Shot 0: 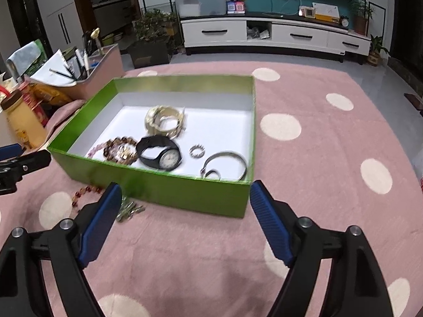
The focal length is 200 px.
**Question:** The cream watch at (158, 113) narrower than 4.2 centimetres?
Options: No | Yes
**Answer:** No

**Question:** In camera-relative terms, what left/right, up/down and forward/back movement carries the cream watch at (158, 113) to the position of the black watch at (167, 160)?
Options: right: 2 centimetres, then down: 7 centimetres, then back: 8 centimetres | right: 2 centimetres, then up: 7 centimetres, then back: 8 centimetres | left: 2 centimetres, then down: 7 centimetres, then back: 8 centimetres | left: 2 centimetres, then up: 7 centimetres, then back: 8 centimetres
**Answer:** right: 2 centimetres, then down: 7 centimetres, then back: 8 centimetres

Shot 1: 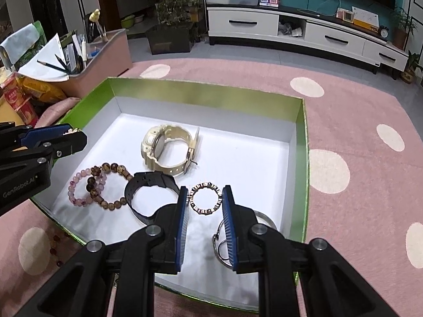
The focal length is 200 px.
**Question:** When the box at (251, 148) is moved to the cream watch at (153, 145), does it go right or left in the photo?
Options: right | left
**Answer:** left

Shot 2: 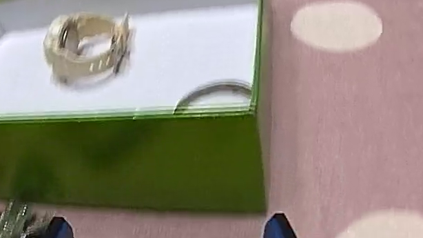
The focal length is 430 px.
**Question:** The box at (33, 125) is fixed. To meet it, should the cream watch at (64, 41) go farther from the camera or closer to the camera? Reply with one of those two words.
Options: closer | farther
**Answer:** closer

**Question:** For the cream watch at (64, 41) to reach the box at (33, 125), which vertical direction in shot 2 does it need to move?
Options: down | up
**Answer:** down

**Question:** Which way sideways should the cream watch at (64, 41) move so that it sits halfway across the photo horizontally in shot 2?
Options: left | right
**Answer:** right

